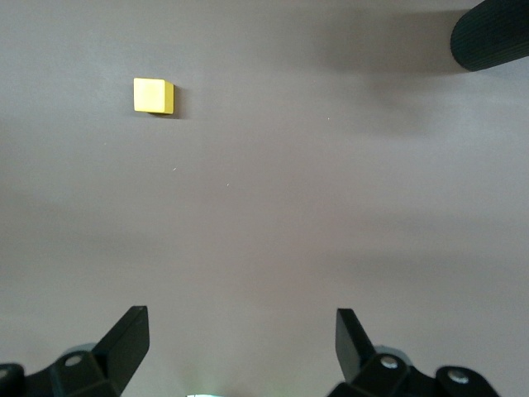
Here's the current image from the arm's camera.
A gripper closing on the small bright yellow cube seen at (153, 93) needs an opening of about 62 millimetres.
